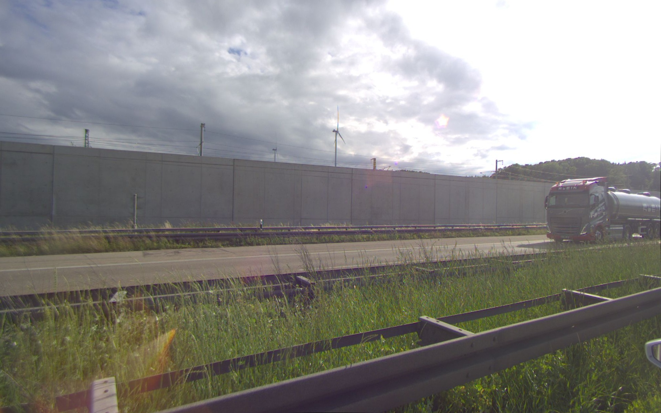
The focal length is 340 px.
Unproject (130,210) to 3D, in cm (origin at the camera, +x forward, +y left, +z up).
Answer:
(1685, 1005, -9)

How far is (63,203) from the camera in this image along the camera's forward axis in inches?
757

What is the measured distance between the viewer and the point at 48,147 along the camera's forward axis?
18.9 m

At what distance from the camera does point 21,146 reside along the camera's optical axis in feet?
60.1

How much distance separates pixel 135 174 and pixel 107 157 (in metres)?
1.72

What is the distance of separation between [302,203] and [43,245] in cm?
1606

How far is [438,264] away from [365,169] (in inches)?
972

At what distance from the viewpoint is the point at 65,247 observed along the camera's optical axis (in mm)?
14256

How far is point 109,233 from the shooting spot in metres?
15.4

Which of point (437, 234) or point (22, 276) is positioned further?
point (437, 234)

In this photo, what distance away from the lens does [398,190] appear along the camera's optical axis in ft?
104

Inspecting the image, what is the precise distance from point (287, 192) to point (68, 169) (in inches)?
530

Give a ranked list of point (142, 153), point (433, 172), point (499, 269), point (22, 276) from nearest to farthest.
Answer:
point (499, 269) < point (22, 276) < point (142, 153) < point (433, 172)

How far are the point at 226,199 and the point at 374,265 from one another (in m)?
16.5

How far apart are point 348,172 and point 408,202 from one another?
23.9 feet

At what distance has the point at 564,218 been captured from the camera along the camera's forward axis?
21.9 m

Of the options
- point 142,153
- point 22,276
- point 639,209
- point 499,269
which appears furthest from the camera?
point 639,209

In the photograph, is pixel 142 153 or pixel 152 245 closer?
pixel 152 245

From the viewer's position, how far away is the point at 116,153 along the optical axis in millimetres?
20532

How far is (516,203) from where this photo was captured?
41.4 metres

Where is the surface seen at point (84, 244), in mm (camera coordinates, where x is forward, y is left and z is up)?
(14636, 10722, -1468)

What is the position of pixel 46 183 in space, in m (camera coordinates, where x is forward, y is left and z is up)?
(18.85, 15.93, 1.37)

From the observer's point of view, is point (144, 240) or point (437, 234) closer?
point (144, 240)
